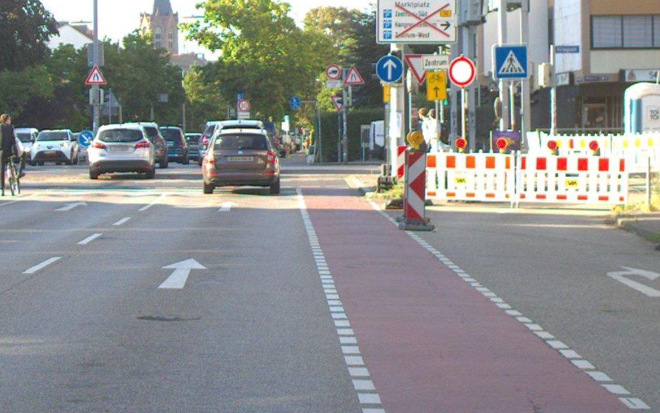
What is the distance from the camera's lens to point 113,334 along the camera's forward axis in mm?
16515

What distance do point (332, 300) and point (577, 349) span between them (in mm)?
4388

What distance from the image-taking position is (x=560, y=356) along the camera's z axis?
1531 centimetres

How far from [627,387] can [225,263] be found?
12.0m

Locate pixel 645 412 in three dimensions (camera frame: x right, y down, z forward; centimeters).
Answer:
(172, 111, 1235)

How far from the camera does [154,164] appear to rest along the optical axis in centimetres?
6059

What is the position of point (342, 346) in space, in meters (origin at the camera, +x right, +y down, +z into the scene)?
(0.09, 0.97, 15.69)

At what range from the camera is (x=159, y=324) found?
56.8ft

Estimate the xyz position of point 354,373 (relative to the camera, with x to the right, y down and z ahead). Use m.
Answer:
(0.15, 1.03, 13.90)

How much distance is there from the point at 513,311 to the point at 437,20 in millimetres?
35745

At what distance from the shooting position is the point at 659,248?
2963cm

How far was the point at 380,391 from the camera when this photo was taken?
13099 mm

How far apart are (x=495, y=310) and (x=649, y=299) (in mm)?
2408

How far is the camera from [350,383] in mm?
13403

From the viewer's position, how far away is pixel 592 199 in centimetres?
4332

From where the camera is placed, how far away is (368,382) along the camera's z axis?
1353cm
